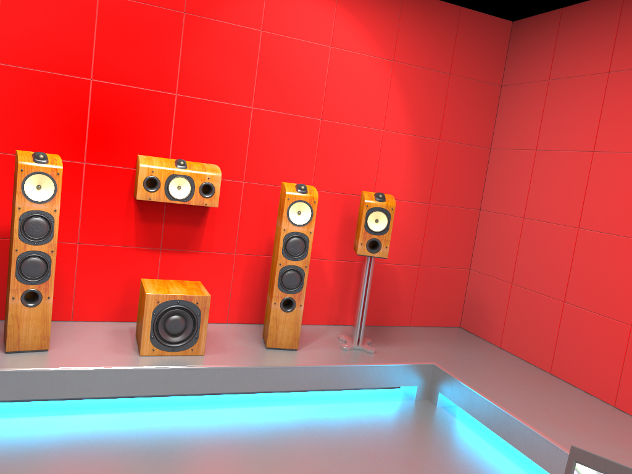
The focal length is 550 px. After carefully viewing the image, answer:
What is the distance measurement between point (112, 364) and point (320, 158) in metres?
1.94

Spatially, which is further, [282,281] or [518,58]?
[518,58]

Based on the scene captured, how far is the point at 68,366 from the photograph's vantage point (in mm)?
2775

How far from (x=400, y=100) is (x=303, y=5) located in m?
0.98

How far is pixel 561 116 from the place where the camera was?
378cm

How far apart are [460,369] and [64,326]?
98.7 inches

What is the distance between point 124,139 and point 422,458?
253cm

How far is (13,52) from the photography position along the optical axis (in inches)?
122

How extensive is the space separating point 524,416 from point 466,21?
2.87 m

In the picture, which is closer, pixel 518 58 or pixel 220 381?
pixel 220 381

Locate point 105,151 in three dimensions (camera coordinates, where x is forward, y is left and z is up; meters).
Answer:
(3.37, 1.29, 0.53)

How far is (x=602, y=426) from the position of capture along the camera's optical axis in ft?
9.65

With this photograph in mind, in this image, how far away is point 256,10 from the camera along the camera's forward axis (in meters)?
3.56

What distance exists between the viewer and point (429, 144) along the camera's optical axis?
421cm

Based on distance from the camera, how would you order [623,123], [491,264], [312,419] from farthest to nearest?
1. [491,264]
2. [623,123]
3. [312,419]

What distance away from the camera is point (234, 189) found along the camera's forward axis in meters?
3.70

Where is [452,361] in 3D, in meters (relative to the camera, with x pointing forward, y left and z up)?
(3.68, -0.92, -0.84)

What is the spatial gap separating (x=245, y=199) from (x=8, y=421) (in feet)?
6.16

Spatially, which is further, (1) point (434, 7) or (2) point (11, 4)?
(1) point (434, 7)

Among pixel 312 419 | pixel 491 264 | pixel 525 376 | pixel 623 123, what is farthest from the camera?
pixel 491 264

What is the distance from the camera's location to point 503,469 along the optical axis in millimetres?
2836

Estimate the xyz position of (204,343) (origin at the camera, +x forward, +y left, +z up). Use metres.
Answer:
(3.17, 0.64, -0.62)

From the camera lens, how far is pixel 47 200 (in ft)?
9.18
